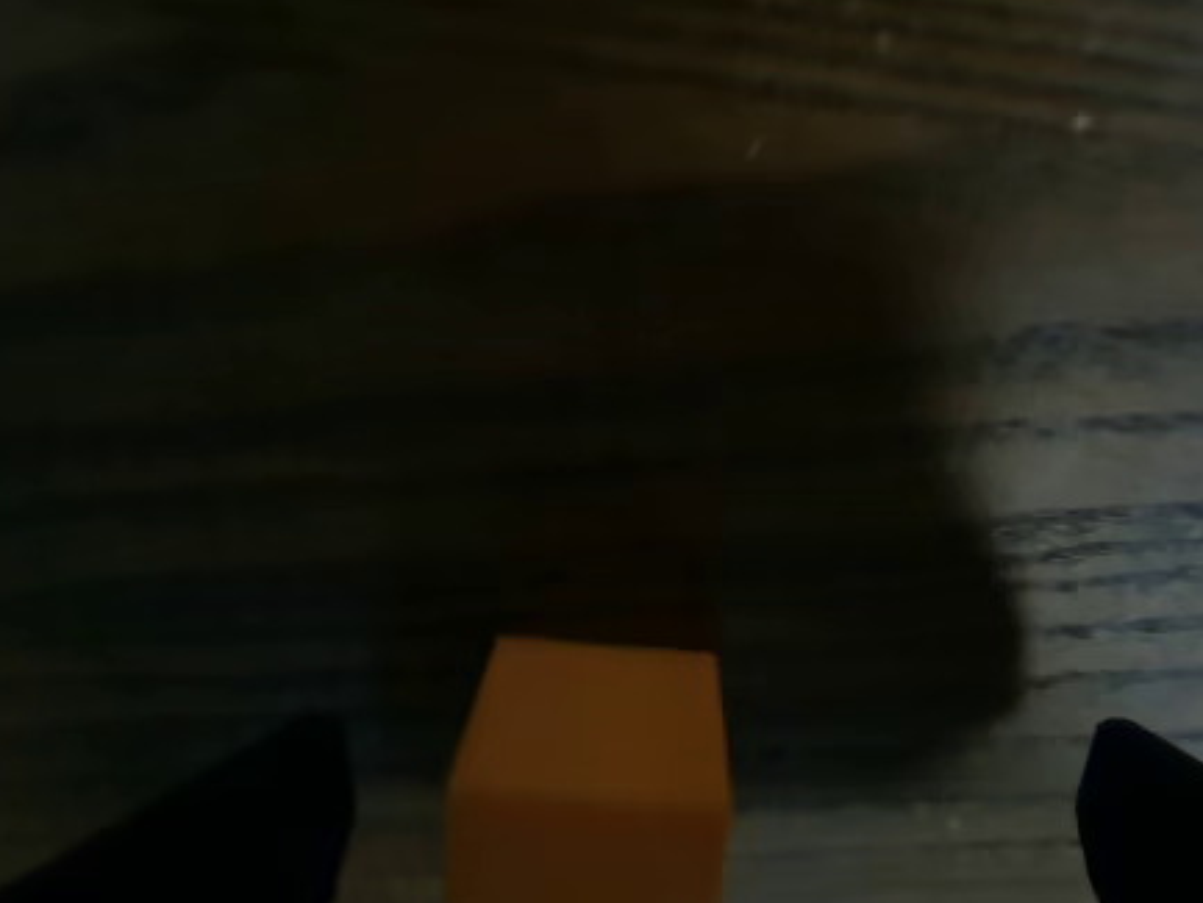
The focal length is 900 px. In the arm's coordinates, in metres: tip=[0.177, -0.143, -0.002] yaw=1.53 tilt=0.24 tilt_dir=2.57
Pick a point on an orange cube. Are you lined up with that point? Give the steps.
Orange cube: pixel (587, 787)
Spot straight below the gripper: (704, 774)
Gap right in the picture: about -0.011 m
Gap up in the picture: about 0.011 m
Picture right, in the arm's axes = (cos(yaw), sin(yaw)) = (cos(1.53), sin(1.53)) = (0.041, 0.999)
Picture up, in the arm's axes = (-sin(yaw), cos(yaw)) = (-0.999, 0.041)
Move = gap right * picture right + gap up * picture up = -0.011 * (0.041, 0.999) + 0.011 * (-0.999, 0.041) = (-0.011, -0.011) m
Target = tip + move = (0.177, -0.143) + (-0.011, -0.011) = (0.166, -0.154) m
Length of the move = sqrt((-0.011)^2 + (-0.011)^2) = 0.016 m
Lined up (within 0.02 m)? 0.016 < 0.02, so yes
